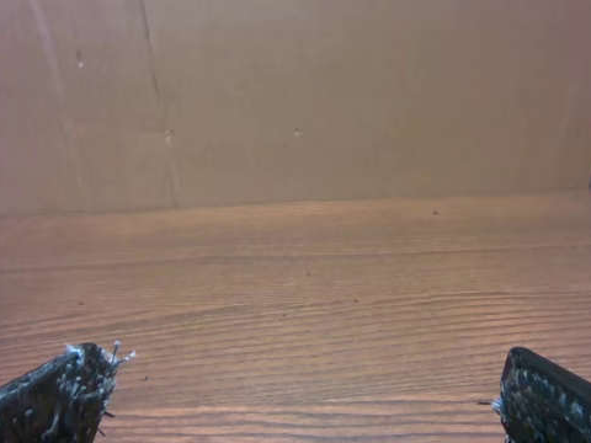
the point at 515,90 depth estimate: 56.4 centimeters.
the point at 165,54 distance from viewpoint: 54.8 centimeters.
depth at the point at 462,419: 27.7 centimeters.
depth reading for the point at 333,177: 62.2 centimeters.
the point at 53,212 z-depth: 64.8 centimeters.
